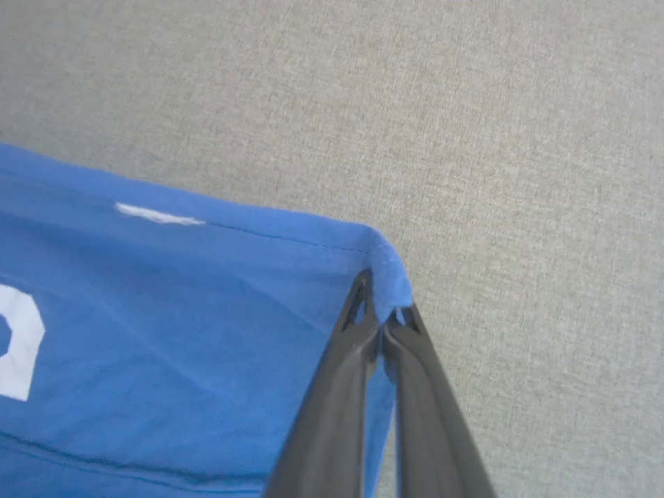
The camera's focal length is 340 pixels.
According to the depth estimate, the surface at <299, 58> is 19 centimeters from the camera.
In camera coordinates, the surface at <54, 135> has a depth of 20 centimeters.
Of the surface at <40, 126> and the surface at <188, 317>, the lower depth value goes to the surface at <188, 317>.
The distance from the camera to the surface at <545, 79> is 18 centimeters.
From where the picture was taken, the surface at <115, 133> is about 19 centimeters away.
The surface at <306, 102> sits 19 centimeters from the camera.
